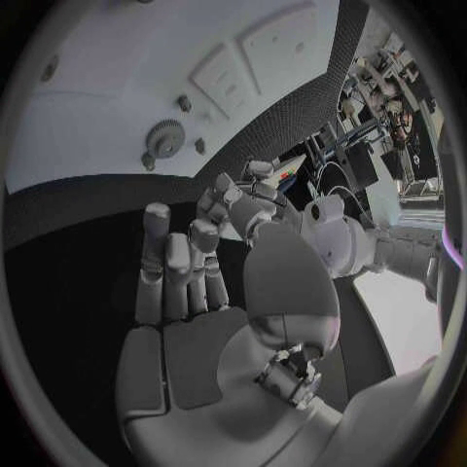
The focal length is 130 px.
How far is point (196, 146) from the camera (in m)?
0.220
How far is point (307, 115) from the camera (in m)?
0.298
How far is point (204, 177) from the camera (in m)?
0.387
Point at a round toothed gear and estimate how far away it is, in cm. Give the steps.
Location: (165, 138)
Opposite edges: (165, 120), (165, 158)
Apparent size = 158 − 120 = 38 px
Physical size ≈ 4.6 cm
Distance from the camera = focal length × physical size ÷ apparent size = 130 × 4.6 ÷ 38 = 15.7 cm
